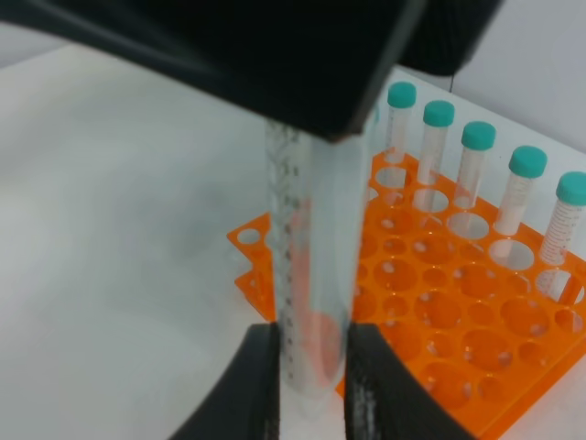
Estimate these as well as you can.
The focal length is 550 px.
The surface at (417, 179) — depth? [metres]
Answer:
0.439 m.
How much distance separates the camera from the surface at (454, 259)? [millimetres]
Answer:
380 mm.
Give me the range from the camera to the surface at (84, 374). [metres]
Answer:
0.099 m.
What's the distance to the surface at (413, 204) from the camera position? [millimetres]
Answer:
429 mm.
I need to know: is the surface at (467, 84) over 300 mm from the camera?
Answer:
Yes.
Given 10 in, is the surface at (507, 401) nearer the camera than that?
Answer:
Yes.
